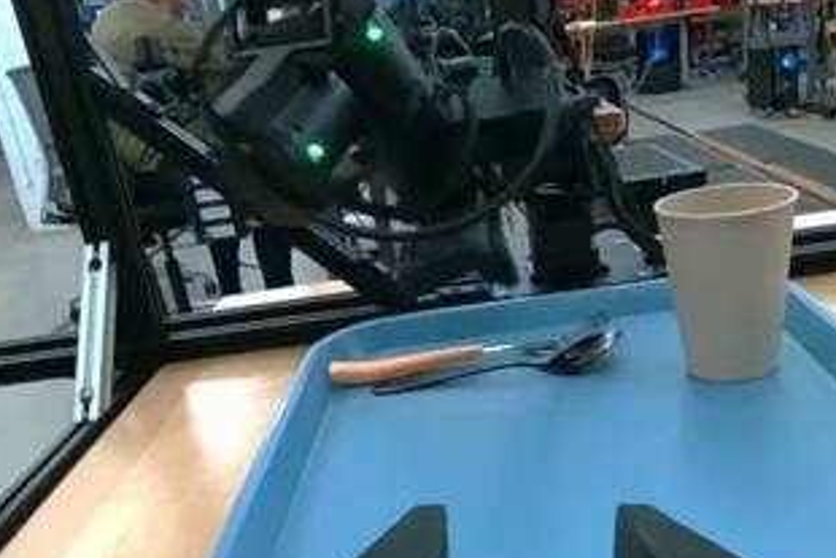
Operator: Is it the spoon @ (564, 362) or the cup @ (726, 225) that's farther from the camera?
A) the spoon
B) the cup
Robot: A)
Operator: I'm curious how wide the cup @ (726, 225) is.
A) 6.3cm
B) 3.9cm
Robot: A)
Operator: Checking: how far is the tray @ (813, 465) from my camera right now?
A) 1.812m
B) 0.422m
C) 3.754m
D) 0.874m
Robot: B)
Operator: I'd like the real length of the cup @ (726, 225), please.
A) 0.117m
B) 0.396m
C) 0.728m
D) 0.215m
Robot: A)
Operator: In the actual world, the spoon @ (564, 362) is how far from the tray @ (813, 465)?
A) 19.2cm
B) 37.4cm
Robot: A)
